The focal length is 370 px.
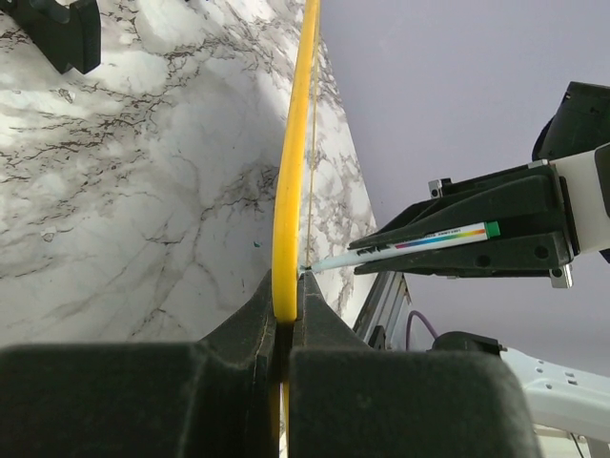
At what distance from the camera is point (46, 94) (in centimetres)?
16.6

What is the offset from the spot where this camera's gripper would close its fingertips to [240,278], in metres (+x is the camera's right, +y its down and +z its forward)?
(-0.042, 0.013, 0.121)

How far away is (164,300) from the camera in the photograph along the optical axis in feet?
0.670

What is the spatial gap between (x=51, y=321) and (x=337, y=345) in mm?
134

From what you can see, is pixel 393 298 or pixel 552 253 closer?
pixel 552 253

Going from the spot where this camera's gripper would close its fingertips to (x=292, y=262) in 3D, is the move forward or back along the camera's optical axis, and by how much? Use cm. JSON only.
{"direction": "back", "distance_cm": 5.2}

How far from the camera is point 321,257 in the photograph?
0.411 meters

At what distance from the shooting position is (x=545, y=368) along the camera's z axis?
0.387 meters

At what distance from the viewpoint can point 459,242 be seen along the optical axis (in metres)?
0.232

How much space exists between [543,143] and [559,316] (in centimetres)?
50.4

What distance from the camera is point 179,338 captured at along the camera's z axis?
0.209 meters

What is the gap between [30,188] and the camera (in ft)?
0.501

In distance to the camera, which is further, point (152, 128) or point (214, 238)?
point (214, 238)

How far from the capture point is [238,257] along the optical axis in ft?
0.900

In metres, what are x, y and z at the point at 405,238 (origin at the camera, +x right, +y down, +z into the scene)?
(0.064, 0.003, 0.244)

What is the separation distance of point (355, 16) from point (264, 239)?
47.3 centimetres

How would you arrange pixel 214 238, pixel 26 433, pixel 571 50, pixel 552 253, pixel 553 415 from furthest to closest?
pixel 571 50 > pixel 553 415 > pixel 214 238 > pixel 552 253 > pixel 26 433

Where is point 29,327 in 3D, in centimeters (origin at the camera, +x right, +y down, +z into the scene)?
(-10.8, 3.6, 14.3)

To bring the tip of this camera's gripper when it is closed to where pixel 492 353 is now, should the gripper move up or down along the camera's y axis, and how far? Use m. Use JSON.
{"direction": "down", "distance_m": 0.117}

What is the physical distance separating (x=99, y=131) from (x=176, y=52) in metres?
0.100

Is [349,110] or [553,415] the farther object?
[349,110]

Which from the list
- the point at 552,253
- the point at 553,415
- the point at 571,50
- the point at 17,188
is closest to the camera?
the point at 17,188

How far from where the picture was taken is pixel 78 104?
7.08 inches

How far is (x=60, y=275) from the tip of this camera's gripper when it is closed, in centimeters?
9.9

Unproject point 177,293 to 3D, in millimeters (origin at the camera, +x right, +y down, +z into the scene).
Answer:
(-75, 34, 214)

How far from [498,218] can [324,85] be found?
39.5 centimetres

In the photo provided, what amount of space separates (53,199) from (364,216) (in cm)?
48.4
